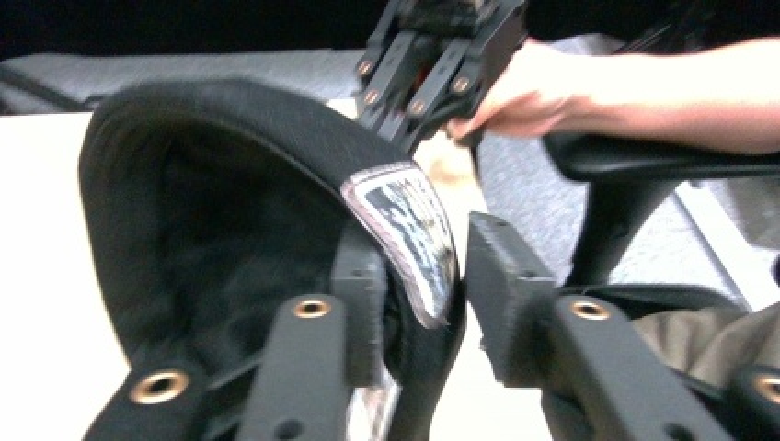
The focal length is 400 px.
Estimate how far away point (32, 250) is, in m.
0.284
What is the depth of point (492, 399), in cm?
23.3
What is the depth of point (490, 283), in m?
0.086
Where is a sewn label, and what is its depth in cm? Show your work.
Position in the image: (405, 230)
Endpoints: (371, 167), (452, 297)
Span in pixels = √((452 - 371)² + (297 - 167)²) = 153 px
Real span ≈ 3.6 cm
Distance = focal length · real span / span in pixels = 400 · 3.6 / 153 = 9.4 cm
